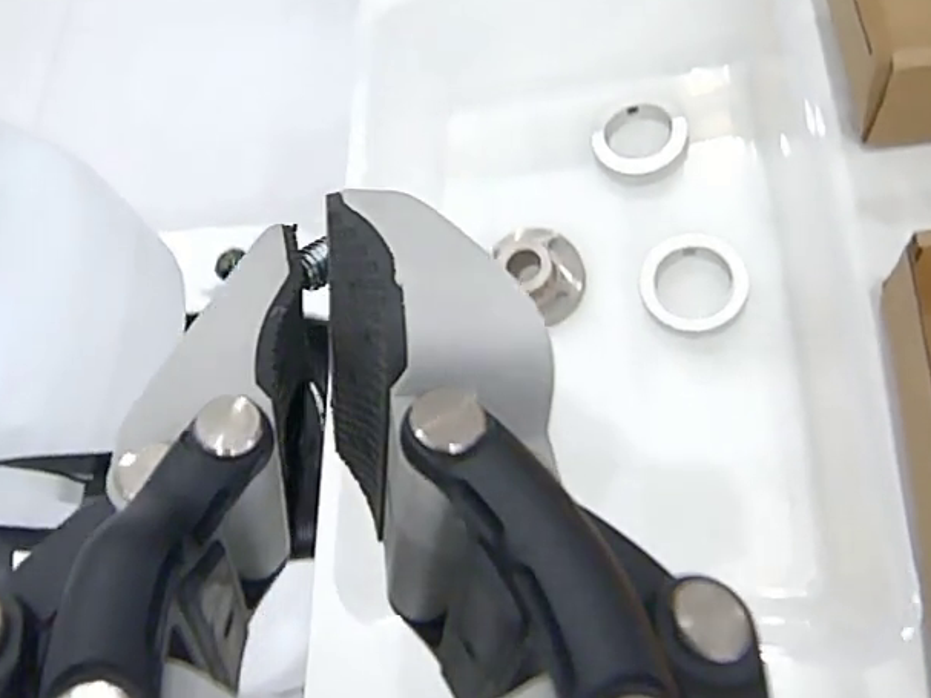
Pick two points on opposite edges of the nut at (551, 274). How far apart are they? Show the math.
Actual size ≈ 5.0 cm
Opposite edges: (517, 232), (577, 306)
Size in pixels = √((577 − 517)² + (306 − 232)²) = 95 px
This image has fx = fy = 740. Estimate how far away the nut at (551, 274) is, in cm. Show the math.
Depth = focal length × actual size ÷ size in pixels = 740 × 5.0 ÷ 95 = 38.9 cm
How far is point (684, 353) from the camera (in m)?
0.359
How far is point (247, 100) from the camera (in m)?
1.556
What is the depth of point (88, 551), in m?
0.073
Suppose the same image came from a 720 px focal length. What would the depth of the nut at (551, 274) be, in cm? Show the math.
Depth = focal length × actual size ÷ size in pixels = 720 × 5.0 ÷ 95 = 37.9 cm
